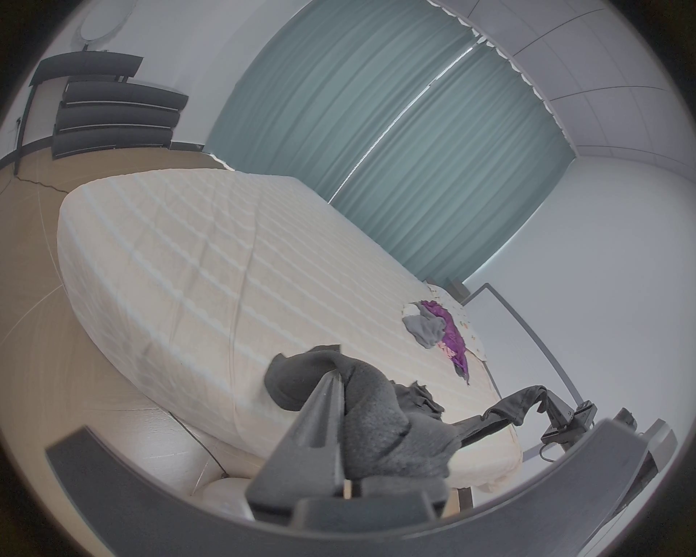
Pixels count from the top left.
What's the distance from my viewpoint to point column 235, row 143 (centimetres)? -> Close to 153.0 centimetres.
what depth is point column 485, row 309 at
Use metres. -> 1.431 metres, roughly.
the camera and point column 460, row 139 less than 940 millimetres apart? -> No.
